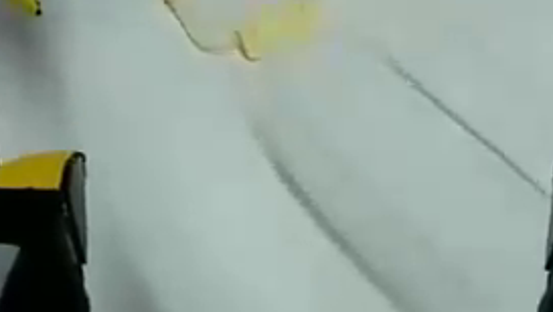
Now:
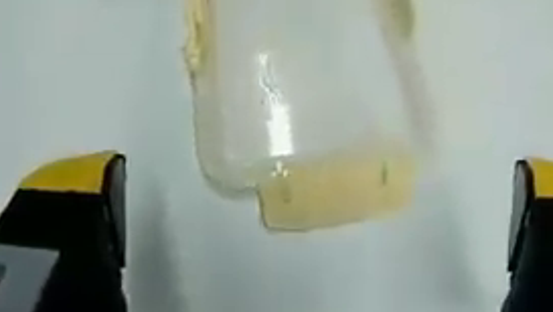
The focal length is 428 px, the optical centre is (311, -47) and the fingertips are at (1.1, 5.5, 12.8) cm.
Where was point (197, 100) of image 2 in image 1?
[177, 13]
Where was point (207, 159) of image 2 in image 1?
[196, 38]
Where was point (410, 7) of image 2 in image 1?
out of view
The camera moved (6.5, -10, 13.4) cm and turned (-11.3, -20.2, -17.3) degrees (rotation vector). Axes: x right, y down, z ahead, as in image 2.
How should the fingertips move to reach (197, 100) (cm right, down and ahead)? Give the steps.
Same point in image 1: (177, 13)
Lens distortion: noticeable, but triangulation still works here
With the camera's turn undone = (177, 13) rotated by (11.3, 20.2, 17.3) degrees = (332, -91)
Shift in y = -91 − 100 = -191 px
Pixels from centre = -91 − (-47) = -44 px
Depth = (focal length × move down − pixels from centre × move ahead) ÷ shift = (428 × (-10) − (-44) × 13.4) ÷ (-191) = (-4280 − (-589.6)) ÷ (-191) = -3690.4 ÷ (-191) = 19.3 cm
Right of the camera ≈ -5.5 cm
Down from the camera ≈ 7.1 cm
Offset = (right, down, depth) − fingertips = (-5.5, 7.1, 19.3) − (1.1, 5.5, 12.8) = (-6.6, 1.6, 6.5) cm
If I closed now, would that point be between the fingertips? no
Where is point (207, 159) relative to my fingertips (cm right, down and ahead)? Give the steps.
Same point in image 1: (196, 38)
Lens distortion: too large to triangulate
Depth by eye ≈ 17.1 cm
Right of the camera ≈ -4.6 cm
Down from the camera ≈ 9.2 cm
Offset = (right, down, depth) − fingertips = (-4.6, 9.2, 17.1) − (1.1, 5.5, 12.8) = (-5.7, 3.7, 4.3) cm
If I closed now, would that point be between the fingertips? no
